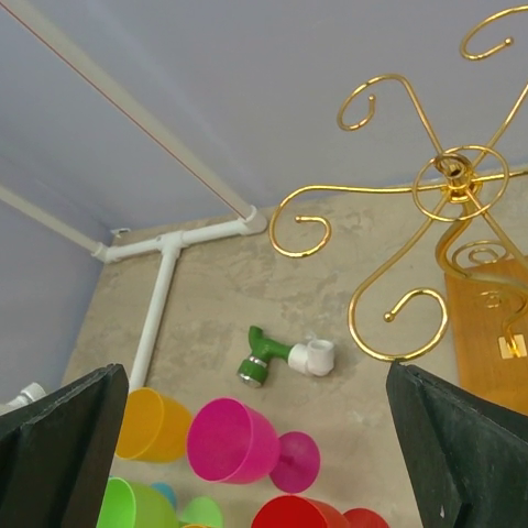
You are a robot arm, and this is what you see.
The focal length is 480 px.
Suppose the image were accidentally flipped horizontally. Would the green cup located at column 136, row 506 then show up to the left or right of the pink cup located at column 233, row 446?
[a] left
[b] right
[b] right
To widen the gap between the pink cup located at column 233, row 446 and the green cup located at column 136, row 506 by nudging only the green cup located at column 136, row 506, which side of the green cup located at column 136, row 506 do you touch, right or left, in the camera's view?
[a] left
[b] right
[b] right
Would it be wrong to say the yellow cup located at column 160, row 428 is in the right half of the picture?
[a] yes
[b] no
[a] yes
